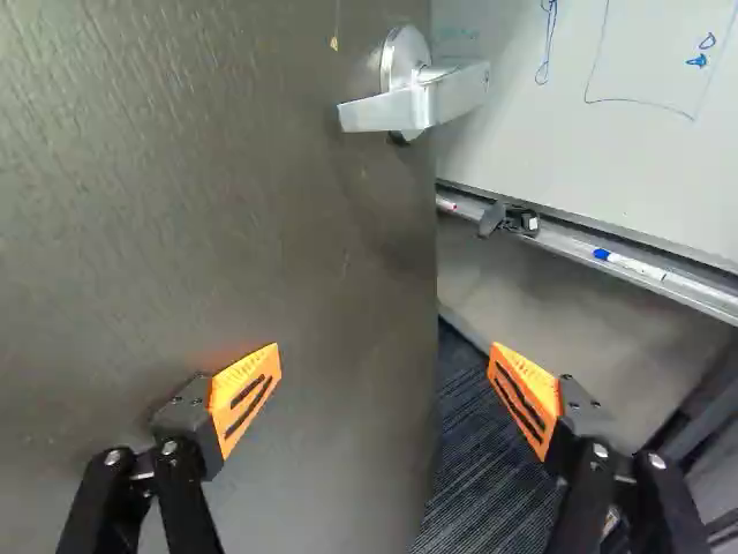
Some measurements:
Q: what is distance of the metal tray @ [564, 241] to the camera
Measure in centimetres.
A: Approx. 60.1 cm
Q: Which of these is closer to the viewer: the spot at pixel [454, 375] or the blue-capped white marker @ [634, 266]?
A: The blue-capped white marker @ [634, 266]
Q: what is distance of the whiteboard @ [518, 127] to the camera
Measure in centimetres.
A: Approx. 61.3 cm
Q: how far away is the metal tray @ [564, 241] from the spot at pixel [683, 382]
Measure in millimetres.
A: Approx. 449 mm
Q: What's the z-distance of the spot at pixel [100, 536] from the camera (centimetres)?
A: Approx. 7.4 cm
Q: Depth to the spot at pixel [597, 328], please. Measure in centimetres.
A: Approx. 75.7 cm
